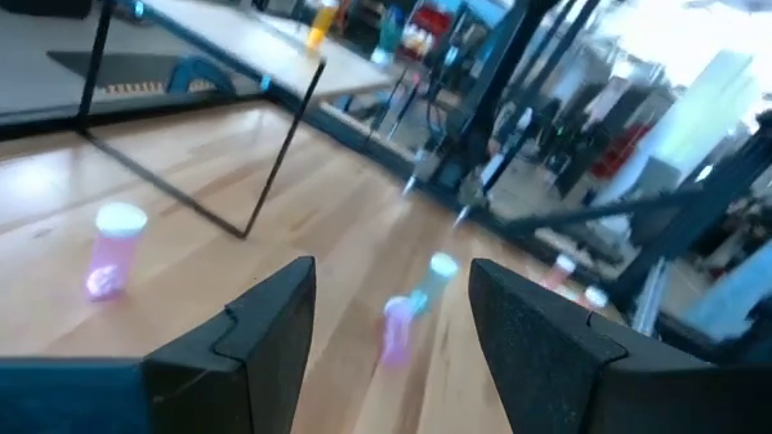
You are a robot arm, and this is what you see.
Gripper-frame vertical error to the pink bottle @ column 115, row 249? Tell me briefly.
The gripper should go 0.055 m down.

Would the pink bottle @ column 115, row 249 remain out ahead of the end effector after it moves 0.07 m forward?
Yes.

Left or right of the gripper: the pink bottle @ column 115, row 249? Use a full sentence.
Relative to the gripper, the pink bottle @ column 115, row 249 is on the left.

